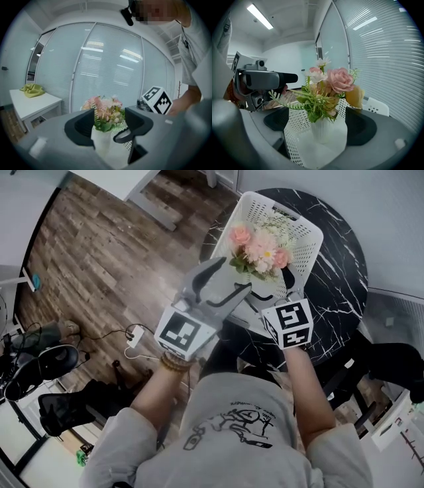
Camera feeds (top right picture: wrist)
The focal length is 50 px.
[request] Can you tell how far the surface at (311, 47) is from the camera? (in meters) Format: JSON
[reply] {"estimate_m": 2.299}
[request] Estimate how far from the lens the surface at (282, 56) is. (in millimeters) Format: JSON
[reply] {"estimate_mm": 2210}
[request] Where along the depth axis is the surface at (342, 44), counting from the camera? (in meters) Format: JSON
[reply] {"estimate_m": 0.624}
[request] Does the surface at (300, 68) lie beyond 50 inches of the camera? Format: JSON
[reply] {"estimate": true}
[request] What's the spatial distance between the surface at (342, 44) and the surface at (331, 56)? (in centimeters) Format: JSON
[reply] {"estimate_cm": 40.6}
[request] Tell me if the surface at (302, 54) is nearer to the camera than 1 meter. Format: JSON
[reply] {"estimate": false}
